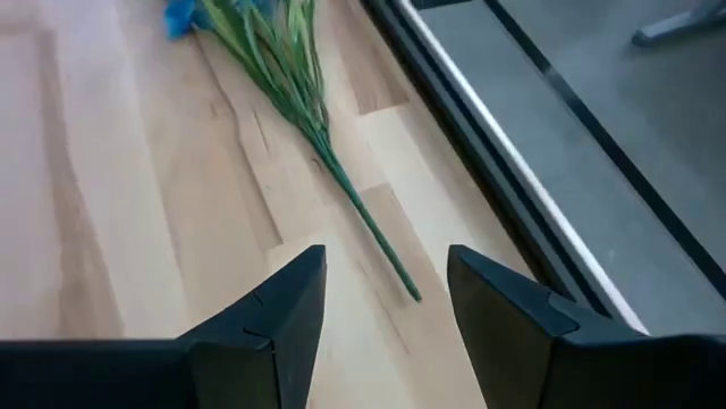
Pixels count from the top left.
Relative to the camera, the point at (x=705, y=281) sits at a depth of 3.9 feet.
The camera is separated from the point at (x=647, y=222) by 4.2 feet.
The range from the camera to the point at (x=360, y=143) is 0.8 feet.
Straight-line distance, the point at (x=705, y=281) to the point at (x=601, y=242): 1.2 feet.
